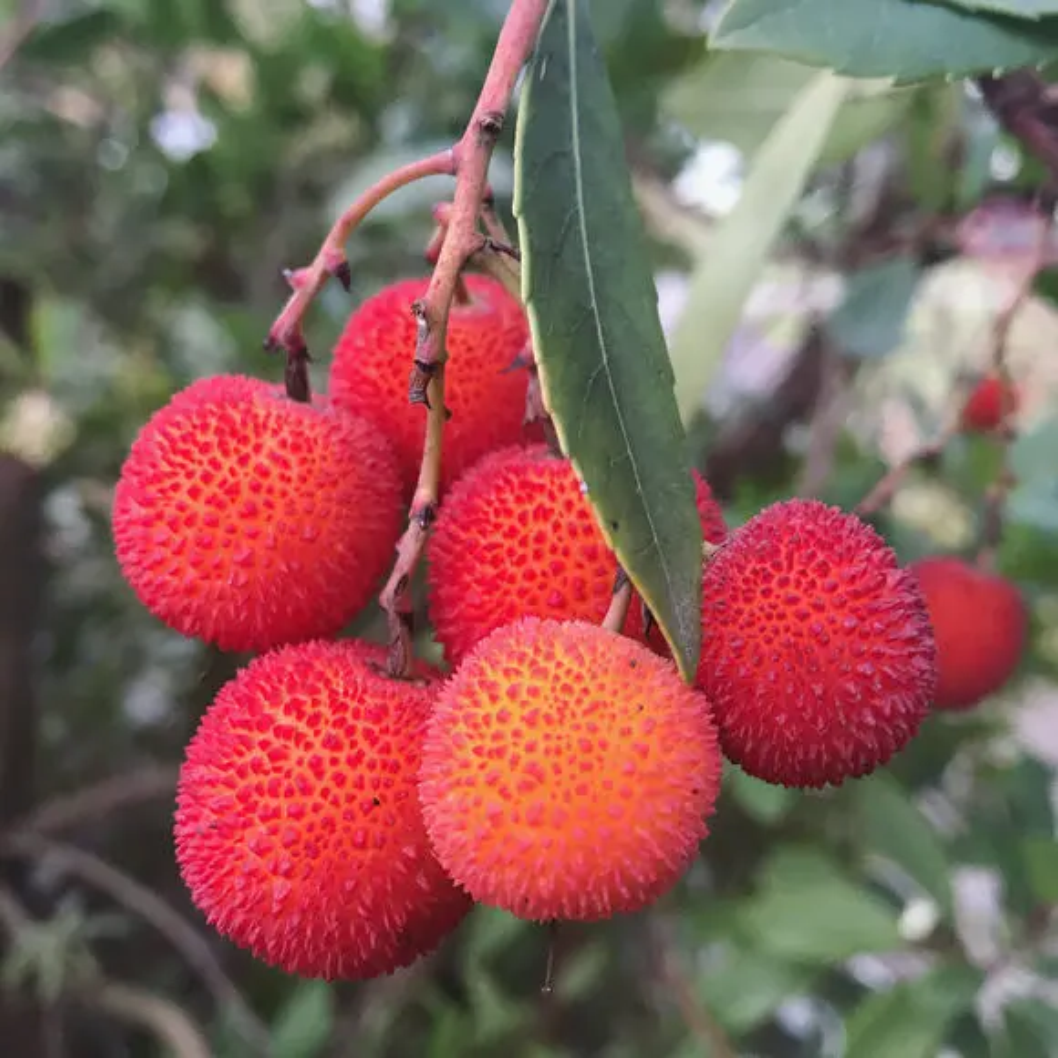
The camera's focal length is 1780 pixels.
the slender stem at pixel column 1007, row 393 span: 44 mm
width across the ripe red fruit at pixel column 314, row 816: 24 mm
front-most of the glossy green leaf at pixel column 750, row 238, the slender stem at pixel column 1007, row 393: the glossy green leaf
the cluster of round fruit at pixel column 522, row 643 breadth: 62 mm
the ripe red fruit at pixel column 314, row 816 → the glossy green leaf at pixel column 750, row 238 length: 73 mm
